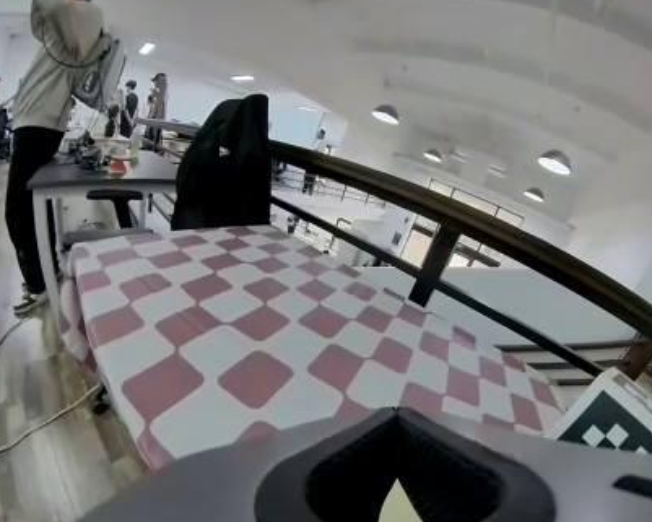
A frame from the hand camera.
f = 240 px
What distance is the spot at pixel [415, 295] from the camera at (inches)? Roughly 26.5 inches.
So how far away from us is the spot at pixel [257, 309] in this picture (inches)? 16.5 inches.
Can you tell if the spot at pixel [174, 386] is more than 20 inches away from the camera? Yes or no? No.
